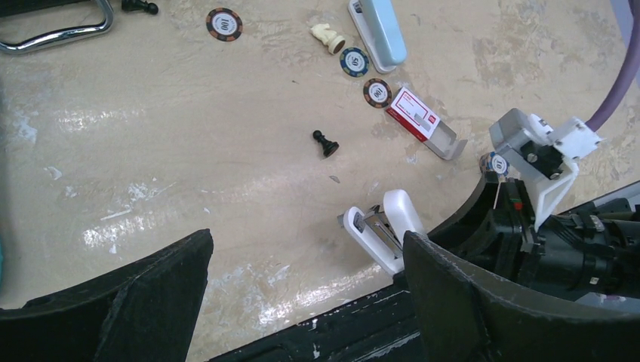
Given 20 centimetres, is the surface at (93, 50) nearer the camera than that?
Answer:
No
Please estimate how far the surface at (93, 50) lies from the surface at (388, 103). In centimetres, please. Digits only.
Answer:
33.0
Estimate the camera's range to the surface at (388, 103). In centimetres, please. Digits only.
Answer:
42.1
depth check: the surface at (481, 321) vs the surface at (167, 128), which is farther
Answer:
surface at (167, 128)
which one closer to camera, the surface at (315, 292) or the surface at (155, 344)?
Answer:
surface at (155, 344)
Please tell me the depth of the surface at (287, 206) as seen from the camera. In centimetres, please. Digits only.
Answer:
36.1
